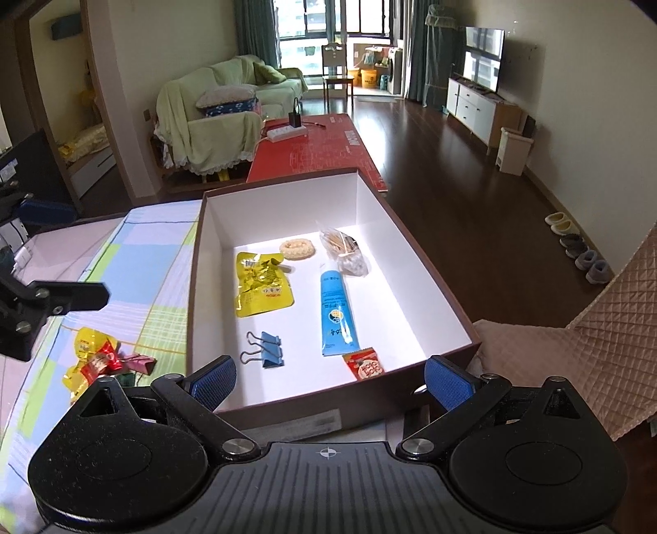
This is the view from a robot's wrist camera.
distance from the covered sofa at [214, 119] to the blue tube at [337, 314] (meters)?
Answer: Close to 1.97 meters.
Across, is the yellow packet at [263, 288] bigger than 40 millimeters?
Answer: yes
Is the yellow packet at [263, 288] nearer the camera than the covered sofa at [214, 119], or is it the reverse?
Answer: The yellow packet, by the look of it.
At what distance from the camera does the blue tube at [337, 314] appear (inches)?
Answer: It's roughly 15 inches from the lens.
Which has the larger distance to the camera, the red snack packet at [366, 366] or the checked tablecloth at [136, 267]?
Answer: I think the checked tablecloth.
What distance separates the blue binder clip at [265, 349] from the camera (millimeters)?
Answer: Maybe 364 millimeters.
